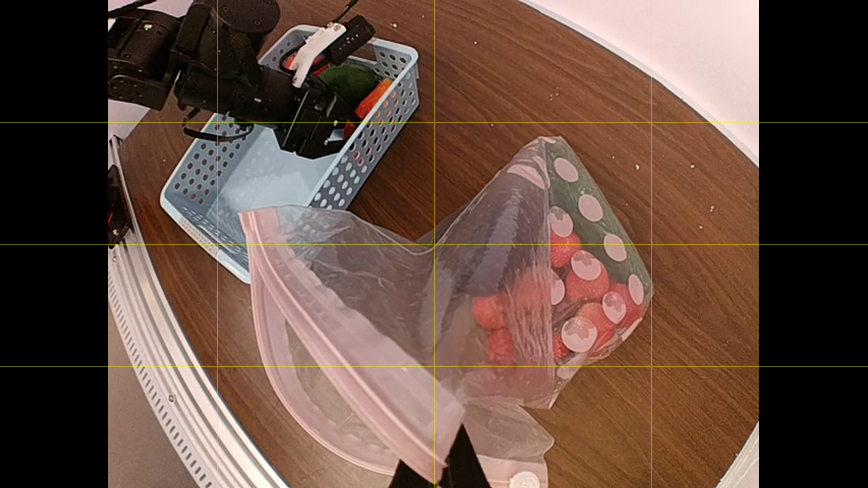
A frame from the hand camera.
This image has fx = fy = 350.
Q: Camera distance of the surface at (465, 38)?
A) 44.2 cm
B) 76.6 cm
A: A)
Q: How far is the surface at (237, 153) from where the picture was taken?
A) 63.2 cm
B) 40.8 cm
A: B)
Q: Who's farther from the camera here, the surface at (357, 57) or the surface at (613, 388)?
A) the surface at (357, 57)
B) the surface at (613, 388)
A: A)
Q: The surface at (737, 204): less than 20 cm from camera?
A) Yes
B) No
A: B)
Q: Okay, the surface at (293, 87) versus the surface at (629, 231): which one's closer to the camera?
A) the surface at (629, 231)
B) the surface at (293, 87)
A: B)
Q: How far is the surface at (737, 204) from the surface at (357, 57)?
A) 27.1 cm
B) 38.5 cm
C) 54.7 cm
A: C)
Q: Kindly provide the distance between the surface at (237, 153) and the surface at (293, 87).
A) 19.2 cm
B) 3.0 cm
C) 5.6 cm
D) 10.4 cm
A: A)
